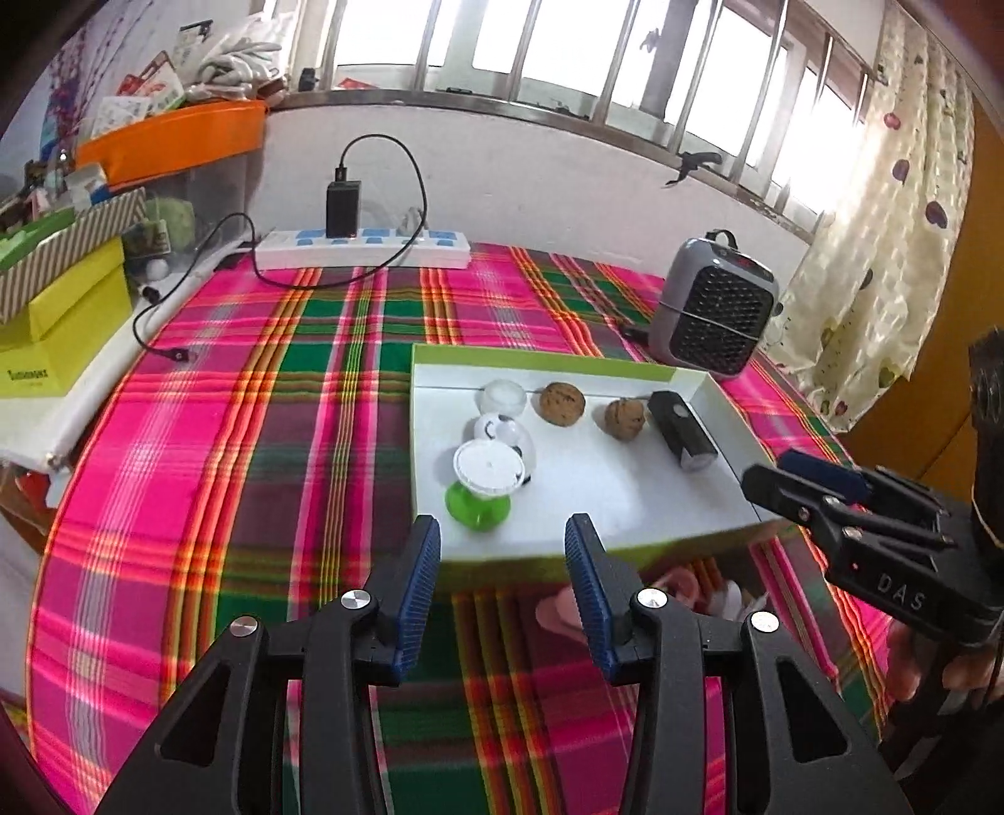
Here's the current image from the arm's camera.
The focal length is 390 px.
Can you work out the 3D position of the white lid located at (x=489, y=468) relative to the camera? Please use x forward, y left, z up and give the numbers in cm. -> [17.6, 0.5, -1.9]
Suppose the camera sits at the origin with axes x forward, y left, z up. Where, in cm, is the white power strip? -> [34.6, 24.1, 19.5]
